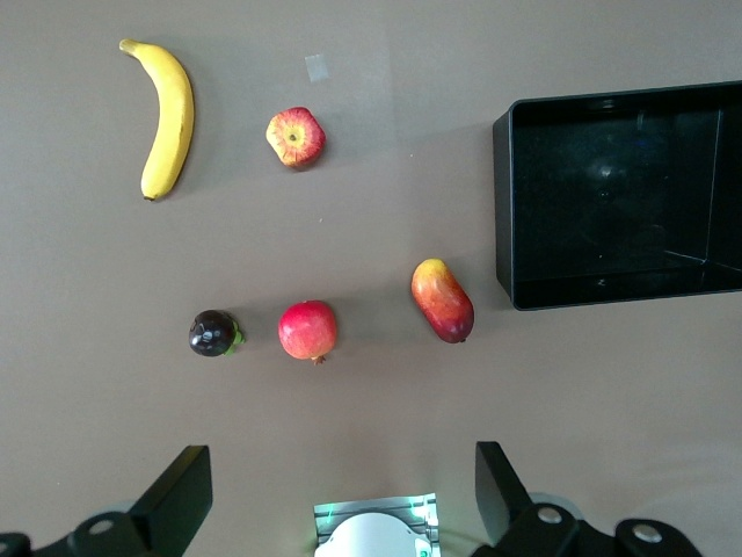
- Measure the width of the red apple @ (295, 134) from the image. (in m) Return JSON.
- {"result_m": 0.060}
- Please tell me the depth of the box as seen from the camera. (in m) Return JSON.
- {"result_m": 0.601}
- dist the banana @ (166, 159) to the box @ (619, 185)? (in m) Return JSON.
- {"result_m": 0.589}
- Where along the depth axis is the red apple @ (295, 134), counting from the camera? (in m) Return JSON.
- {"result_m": 0.523}
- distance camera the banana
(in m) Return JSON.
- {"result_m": 0.550}
